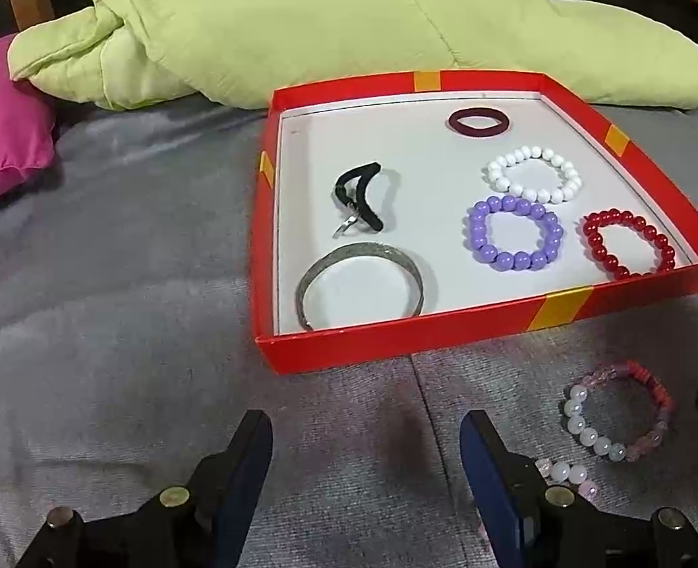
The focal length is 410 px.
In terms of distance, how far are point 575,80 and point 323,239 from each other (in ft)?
1.086

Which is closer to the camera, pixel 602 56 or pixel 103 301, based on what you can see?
pixel 103 301

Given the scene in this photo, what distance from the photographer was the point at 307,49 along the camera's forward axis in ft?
1.053

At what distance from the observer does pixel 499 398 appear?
0.522 feet

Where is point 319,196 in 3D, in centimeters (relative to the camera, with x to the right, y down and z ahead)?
(-1.9, -5.7, 26.1)

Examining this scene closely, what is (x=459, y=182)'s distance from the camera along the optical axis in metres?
0.254

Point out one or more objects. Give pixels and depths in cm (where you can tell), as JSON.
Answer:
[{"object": "black hair tie", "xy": [359, 195]}, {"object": "light green quilt", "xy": [336, 27], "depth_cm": 31.3}, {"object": "maroon ring band", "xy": [478, 120]}, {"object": "red tray", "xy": [416, 338], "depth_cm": 17.0}, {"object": "silver bangle", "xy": [359, 284]}]

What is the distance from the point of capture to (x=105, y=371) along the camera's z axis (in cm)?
19.0

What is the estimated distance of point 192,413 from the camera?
169 millimetres

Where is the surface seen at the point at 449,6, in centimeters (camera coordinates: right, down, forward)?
(9.3, -26.9, 31.4)

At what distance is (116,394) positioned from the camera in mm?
179

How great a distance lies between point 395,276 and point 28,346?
0.800ft

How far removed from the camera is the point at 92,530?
63 millimetres

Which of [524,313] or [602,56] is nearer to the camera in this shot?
[524,313]

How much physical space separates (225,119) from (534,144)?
0.980 ft

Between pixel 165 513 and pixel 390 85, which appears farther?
pixel 390 85

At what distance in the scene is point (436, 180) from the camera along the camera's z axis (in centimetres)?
25.8

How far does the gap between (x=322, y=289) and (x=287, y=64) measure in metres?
0.238
